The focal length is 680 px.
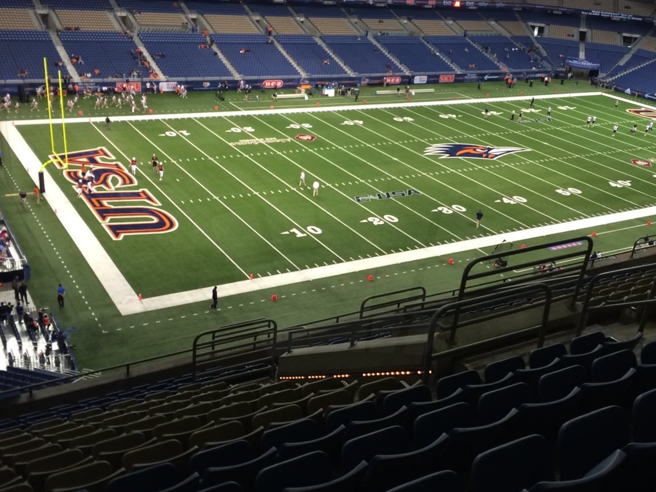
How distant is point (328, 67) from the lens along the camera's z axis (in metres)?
53.7

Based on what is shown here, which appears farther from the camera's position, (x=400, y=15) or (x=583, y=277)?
(x=400, y=15)

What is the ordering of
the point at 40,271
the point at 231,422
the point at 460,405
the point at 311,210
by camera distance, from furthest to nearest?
the point at 311,210 → the point at 40,271 → the point at 231,422 → the point at 460,405

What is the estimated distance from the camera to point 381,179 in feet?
110

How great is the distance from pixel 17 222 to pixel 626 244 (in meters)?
24.1

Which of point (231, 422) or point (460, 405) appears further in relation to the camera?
point (231, 422)

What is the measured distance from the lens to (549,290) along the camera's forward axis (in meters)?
8.07

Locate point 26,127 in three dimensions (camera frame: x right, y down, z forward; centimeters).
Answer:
(-1585, -624, 3660)

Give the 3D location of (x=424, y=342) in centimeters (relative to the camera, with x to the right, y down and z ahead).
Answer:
(131, 131, 919)

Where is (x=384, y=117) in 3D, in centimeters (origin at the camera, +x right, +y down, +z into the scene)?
(374, -848, 4514)

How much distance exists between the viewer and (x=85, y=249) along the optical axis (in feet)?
80.5

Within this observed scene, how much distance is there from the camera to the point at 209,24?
54364mm

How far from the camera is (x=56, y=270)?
23.0 m

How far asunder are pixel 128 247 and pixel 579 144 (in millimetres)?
29335

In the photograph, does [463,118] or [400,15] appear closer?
[463,118]

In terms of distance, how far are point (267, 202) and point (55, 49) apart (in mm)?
25270

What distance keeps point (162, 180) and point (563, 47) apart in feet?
166

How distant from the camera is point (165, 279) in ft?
75.0

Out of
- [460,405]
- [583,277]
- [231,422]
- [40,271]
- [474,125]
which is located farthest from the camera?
[474,125]

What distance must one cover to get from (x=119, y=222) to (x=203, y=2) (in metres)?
35.4

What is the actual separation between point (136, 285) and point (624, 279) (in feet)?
48.4

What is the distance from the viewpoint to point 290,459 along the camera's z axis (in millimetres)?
5348

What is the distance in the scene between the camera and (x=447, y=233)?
27780mm
